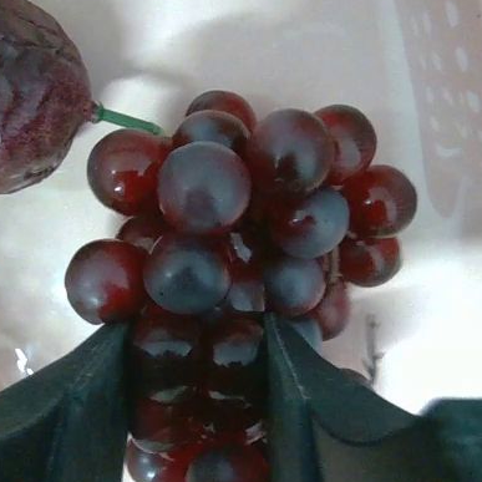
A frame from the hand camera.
1. Would the dark round fruit @ column 184, row 270 go between two walls 4cm apart? Write 1 for yes and 0 for no.
1
2. Across, is the dark reddish fruit @ column 105, row 270 bigger than 3cm? Write 1 for yes and 0 for no.
0
